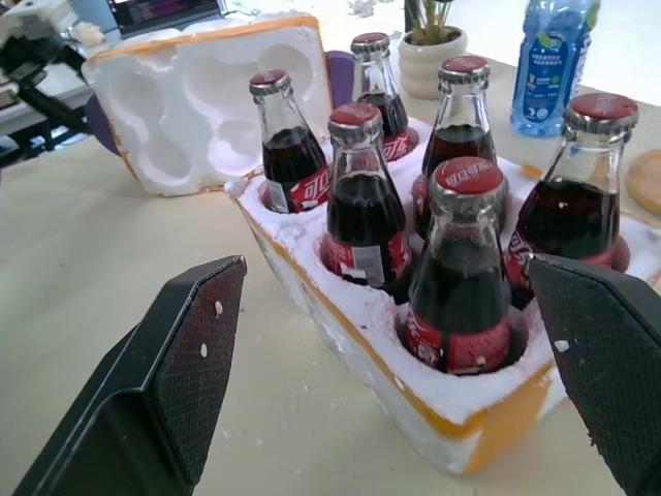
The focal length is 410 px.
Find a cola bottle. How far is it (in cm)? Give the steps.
Location: (296, 173)
Edges: (282, 70), (299, 211)
Size in the image = √((299 − 282)² + (211 − 70)²) = 142 px
Real size ≈ 9.6 cm
Distance = focal length × real size / size in the image = 410 × 9.6 / 142 = 27.7 cm
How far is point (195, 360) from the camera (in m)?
0.071
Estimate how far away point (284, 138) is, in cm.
28.2
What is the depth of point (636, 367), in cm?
6.5
